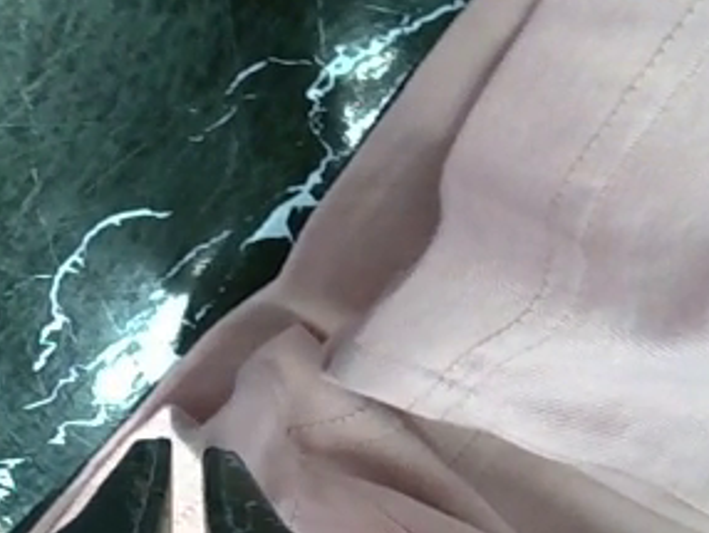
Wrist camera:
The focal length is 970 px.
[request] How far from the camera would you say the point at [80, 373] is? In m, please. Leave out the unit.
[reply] 0.175
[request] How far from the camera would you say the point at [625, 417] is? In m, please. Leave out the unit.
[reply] 0.170
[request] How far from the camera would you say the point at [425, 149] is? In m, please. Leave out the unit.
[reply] 0.158
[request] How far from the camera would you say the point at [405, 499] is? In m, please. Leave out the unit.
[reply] 0.172
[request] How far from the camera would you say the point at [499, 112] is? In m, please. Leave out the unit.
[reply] 0.155
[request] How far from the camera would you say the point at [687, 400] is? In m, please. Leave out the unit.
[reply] 0.170
